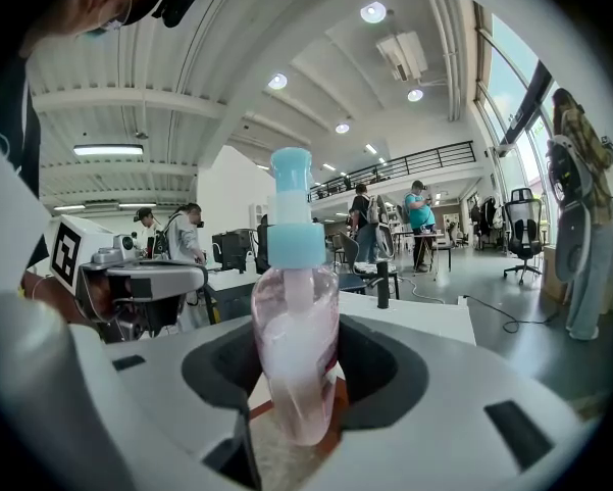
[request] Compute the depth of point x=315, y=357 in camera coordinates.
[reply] about 0.066 metres
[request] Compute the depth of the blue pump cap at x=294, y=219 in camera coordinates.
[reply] about 0.064 metres
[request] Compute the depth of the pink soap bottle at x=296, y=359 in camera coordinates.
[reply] about 0.064 metres
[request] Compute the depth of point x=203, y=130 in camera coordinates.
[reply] about 1.656 metres
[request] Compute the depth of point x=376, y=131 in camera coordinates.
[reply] about 5.005 metres
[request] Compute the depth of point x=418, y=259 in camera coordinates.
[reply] about 2.283 metres
